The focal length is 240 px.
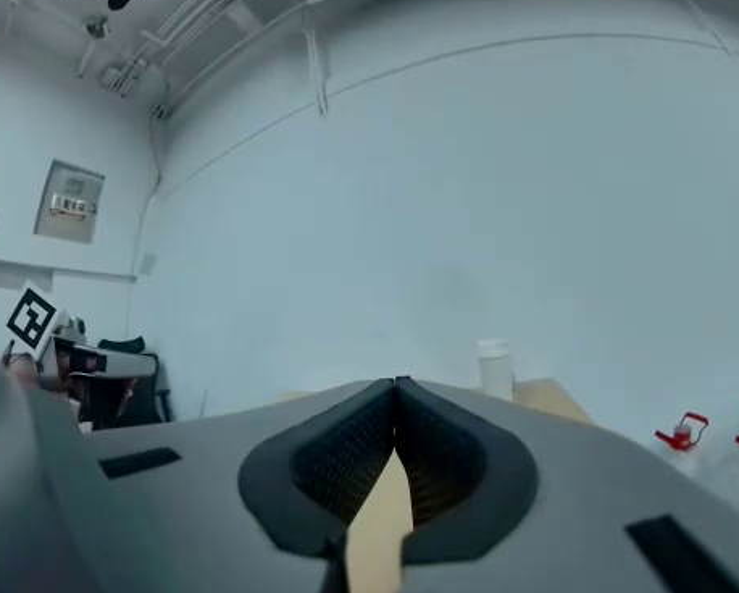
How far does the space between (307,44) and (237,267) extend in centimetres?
144.7

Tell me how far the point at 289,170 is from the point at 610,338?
4.857ft

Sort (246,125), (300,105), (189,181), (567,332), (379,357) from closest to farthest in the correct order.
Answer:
1. (567,332)
2. (379,357)
3. (300,105)
4. (246,125)
5. (189,181)

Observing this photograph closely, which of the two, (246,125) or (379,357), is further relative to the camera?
(246,125)

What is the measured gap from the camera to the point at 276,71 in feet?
3.735

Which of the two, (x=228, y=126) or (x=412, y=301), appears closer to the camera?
(x=412, y=301)

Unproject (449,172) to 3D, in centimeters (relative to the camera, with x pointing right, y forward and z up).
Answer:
(28.8, 78.3, 44.9)

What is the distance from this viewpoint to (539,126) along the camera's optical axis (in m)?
0.642

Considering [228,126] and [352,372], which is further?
[228,126]

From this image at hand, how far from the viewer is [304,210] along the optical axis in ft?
3.353

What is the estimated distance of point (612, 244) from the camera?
576 millimetres

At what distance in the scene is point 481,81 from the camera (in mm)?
711

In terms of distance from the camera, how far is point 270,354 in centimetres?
109.2

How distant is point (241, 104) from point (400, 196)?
1394mm

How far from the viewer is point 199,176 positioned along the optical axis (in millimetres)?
1387

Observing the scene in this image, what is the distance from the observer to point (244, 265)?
116.2 centimetres

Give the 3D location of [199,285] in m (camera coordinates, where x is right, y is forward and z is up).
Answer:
(-1.009, 1.317, 0.041)

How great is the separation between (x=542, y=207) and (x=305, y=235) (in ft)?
3.047

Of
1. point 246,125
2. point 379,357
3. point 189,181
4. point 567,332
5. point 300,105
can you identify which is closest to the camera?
point 567,332

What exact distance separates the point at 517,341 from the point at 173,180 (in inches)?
95.69

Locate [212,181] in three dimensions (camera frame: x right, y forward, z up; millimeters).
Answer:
(-1017, 1318, 689)

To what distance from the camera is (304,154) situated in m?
1.032

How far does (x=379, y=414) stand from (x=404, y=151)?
3.201 feet
